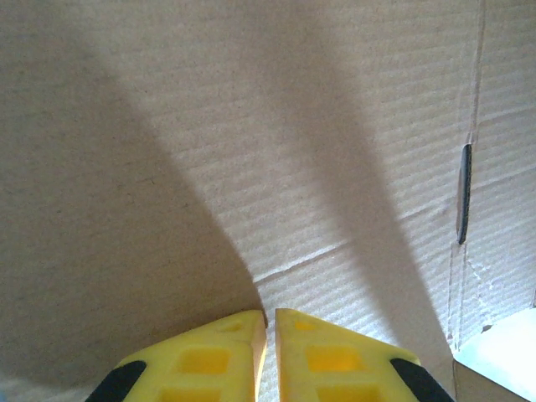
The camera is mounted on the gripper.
The off-center distance of the cardboard at (213, 159) from the gripper centerline is 12mm left.
The TCP, moving up or down in the tool frame to center on the cardboard at (213, 159), needs to go 49mm up.
